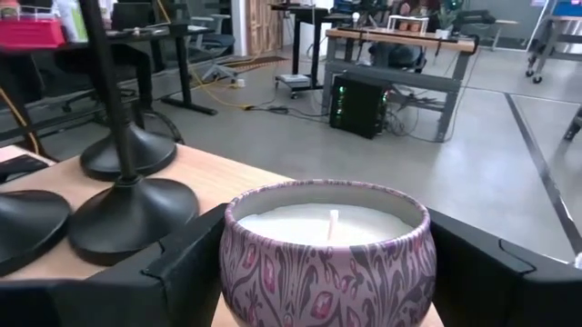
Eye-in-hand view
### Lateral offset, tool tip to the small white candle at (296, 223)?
Probably 0.01 m to the left.

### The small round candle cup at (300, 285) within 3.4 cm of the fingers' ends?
No

